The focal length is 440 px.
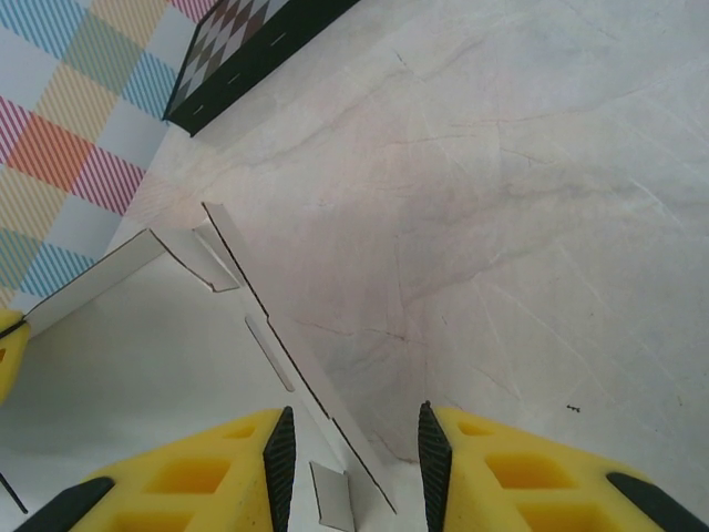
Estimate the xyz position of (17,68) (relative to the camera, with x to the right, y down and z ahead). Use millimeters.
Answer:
(-473, -284, 615)

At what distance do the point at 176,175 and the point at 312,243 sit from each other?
14.03 inches

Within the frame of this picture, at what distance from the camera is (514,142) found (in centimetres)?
20.4

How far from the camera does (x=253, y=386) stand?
7.76 inches

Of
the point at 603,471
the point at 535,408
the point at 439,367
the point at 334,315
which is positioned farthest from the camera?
the point at 334,315

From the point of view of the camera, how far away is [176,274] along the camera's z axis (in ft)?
0.608

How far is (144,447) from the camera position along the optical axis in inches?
8.41

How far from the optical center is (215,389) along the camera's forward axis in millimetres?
200

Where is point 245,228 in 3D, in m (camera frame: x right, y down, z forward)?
(-0.088, -0.033, 0.368)

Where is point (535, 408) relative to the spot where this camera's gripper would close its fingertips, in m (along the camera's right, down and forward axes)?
(0.065, 0.015, 0.061)

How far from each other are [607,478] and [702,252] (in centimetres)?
11.3

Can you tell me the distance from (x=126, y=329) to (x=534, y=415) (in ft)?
0.573

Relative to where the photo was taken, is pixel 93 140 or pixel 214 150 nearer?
pixel 214 150

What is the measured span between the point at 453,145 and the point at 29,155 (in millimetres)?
685

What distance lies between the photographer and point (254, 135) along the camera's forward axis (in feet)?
1.409

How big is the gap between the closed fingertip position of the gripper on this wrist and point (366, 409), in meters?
0.118

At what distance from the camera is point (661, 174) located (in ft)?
0.503

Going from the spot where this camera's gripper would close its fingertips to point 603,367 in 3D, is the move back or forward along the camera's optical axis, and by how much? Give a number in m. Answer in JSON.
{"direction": "forward", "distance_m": 0.051}

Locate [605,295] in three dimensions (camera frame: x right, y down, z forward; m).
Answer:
(0.090, 0.010, 0.152)

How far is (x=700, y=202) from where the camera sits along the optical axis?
0.142 meters

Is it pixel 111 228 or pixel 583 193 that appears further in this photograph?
pixel 111 228

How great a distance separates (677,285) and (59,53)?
79.9 centimetres

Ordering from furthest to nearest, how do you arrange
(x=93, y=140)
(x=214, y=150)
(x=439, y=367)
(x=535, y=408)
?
(x=93, y=140) → (x=214, y=150) → (x=439, y=367) → (x=535, y=408)

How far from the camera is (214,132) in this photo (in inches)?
20.52

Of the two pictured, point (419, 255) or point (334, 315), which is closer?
point (419, 255)

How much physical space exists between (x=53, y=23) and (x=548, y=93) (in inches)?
28.60

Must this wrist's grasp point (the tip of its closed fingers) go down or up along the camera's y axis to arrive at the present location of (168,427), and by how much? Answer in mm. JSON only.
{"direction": "down", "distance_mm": 42}
